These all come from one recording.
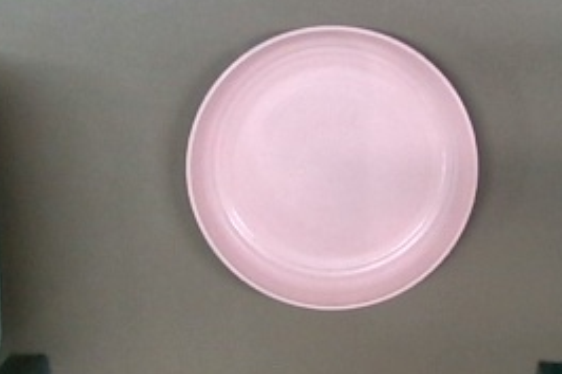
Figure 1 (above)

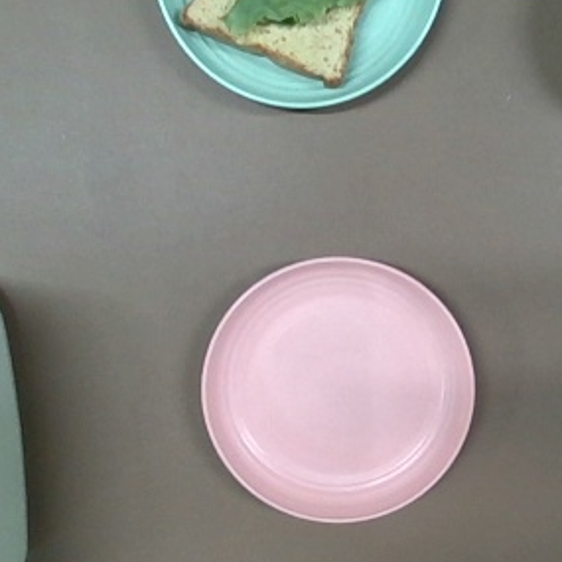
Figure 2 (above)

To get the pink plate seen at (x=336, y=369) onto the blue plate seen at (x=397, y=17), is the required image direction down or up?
up
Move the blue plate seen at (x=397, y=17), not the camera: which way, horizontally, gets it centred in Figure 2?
left
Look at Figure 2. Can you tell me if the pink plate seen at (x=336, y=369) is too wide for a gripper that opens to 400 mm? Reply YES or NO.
NO.
